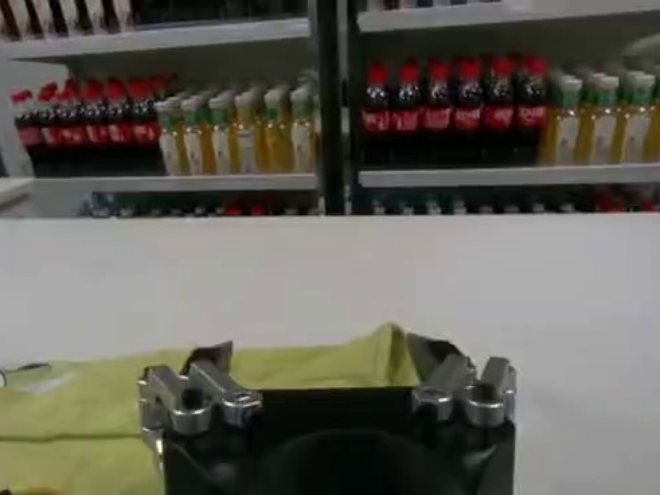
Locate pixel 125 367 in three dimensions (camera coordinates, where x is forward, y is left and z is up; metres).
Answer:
(0.356, 0.168, -0.099)

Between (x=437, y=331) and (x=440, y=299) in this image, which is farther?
(x=440, y=299)

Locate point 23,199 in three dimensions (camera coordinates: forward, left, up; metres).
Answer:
(0.993, 0.706, 0.110)

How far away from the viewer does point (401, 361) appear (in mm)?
353

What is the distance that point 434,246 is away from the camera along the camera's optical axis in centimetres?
55.2

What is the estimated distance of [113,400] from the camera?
321 mm

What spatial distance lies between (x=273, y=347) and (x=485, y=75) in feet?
3.068

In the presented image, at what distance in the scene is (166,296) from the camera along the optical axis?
465mm

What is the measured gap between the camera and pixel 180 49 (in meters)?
1.368

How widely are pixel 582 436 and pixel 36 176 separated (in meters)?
1.465

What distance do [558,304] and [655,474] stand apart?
186 millimetres

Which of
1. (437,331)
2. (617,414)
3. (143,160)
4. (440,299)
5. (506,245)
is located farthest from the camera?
(143,160)

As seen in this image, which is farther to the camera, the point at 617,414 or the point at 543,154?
the point at 543,154

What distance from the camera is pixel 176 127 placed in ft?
3.844

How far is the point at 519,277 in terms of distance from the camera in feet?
1.545

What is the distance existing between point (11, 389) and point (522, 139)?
3.581ft

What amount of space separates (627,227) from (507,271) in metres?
0.215

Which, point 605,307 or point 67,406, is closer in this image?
point 67,406

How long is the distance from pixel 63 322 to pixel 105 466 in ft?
0.682

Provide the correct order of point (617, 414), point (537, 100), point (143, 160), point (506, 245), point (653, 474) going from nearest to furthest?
point (653, 474) < point (617, 414) < point (506, 245) < point (537, 100) < point (143, 160)

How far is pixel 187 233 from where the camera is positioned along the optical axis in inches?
24.71

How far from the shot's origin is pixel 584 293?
0.434m

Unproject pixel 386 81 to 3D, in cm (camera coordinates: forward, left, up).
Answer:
(107.1, -13.4, 39.4)
